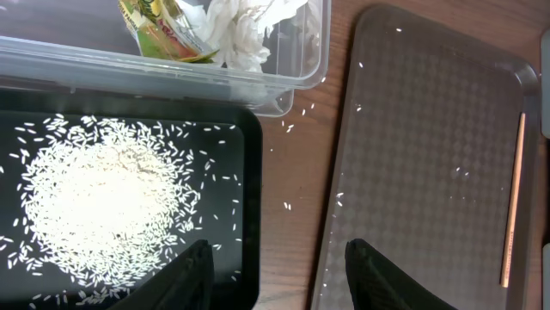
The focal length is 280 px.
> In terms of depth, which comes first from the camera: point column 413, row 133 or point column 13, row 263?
Point column 13, row 263.
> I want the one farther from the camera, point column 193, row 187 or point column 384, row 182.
Point column 384, row 182.
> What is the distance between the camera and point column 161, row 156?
0.264 metres.
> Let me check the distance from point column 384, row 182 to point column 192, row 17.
0.271 metres.
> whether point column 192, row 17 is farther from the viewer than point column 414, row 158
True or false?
False.
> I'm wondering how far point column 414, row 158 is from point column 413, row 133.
0.031 metres.
